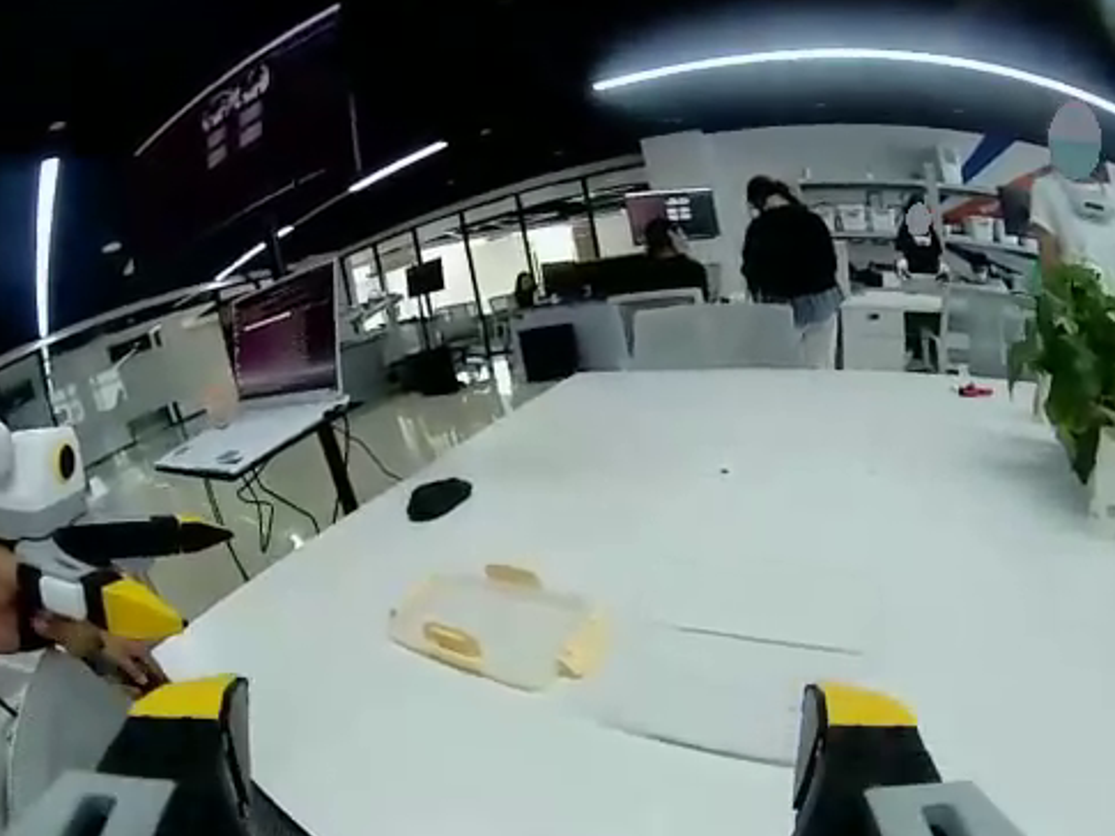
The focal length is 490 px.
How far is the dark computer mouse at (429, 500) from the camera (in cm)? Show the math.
Physical span ≈ 9.0 cm
Edges: (408, 506), (470, 491)
Span in pixels = √((470 − 408)² + (506 − 491)²) = 64 px
Distance from the camera = focal length × physical span ÷ span in pixels = 490 × 9.0 ÷ 64 = 68.9 cm
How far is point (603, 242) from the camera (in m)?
5.167
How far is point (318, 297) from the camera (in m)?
0.746
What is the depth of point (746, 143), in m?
3.854
